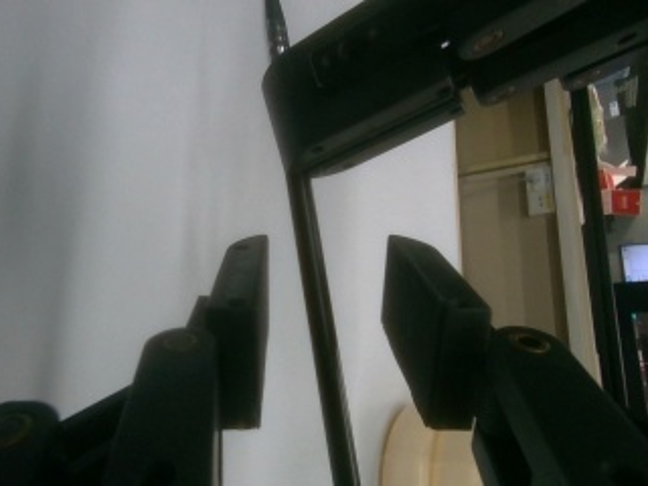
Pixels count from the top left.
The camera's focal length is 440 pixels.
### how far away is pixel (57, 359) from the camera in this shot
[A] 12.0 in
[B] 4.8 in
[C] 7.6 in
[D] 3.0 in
[B] 4.8 in

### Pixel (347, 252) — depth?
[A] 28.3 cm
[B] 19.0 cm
[A] 28.3 cm

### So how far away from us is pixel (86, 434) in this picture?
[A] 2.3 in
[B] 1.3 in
[A] 2.3 in

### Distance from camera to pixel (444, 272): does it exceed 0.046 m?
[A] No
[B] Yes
[B] Yes

